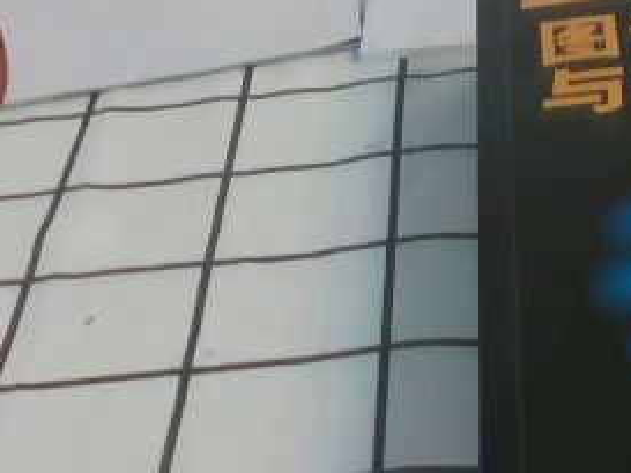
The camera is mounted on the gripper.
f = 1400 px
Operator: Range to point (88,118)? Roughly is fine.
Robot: 43 centimeters
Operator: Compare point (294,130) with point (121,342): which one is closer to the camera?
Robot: Point (121,342)
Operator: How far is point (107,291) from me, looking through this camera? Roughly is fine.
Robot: 36 centimeters
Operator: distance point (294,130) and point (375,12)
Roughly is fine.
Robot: 6 centimeters
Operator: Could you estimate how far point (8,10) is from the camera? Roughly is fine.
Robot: 49 centimeters
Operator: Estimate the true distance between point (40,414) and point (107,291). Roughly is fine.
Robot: 4 centimeters
